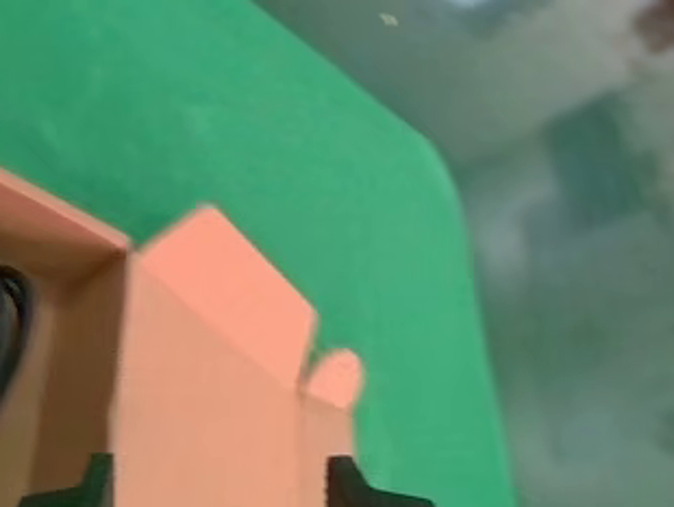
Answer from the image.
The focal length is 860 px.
**Question:** distance from camera to the point at (x=9, y=151)? I need it in meters. Digits only.
**Answer:** 0.4

**Question:** distance from camera to the point at (x=338, y=14)? I need it in meters. Digits only.
**Answer:** 3.1

**Question:** 8 m: is the point at (x=581, y=316) farther than that from the camera? (Y/N)
**Answer:** N

**Question:** Tell me the distance from the viewpoint to the point at (x=616, y=199). I need it in meters. Digits only.
**Answer:** 4.0

**Question:** Would you say the point at (x=468, y=138) or the point at (x=103, y=447) is farther from the camera?
**Answer:** point at (x=468, y=138)

